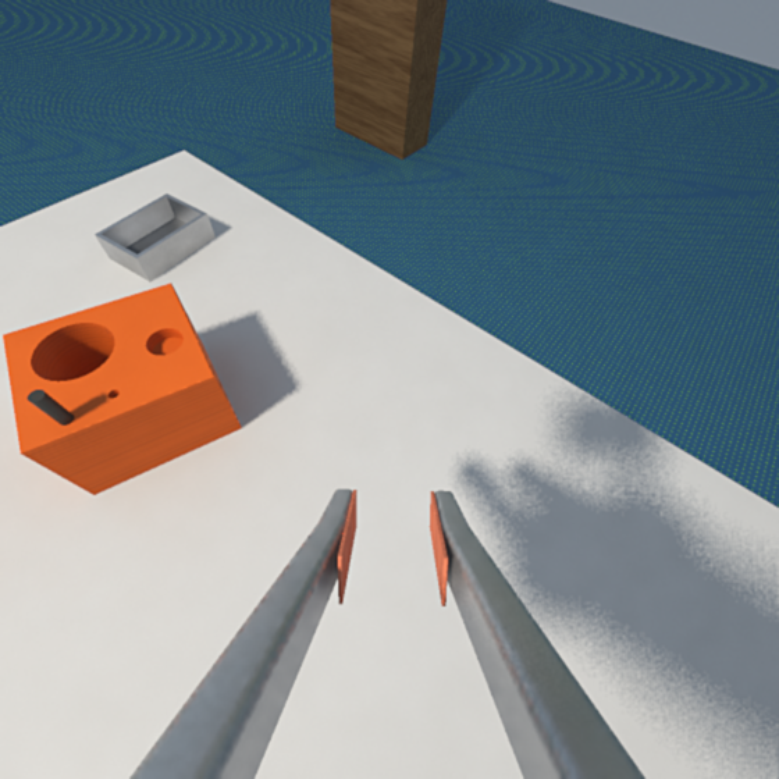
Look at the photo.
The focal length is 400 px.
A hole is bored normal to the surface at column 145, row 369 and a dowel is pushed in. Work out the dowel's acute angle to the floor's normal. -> about 0°
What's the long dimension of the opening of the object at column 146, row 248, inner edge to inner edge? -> about 2.7 inches
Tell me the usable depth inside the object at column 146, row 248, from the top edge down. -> about 0.8 inches
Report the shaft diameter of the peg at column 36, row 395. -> about 0.3 inches
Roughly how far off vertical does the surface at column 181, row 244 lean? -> about 0°
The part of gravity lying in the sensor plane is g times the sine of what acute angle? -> about 33°
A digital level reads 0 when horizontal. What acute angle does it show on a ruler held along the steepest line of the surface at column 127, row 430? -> about 90°
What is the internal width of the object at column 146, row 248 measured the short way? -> about 1.7 inches
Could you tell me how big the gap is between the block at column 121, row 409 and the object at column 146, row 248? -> about 3.5 inches
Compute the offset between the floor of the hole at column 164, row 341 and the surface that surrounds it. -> about 0.3 inches
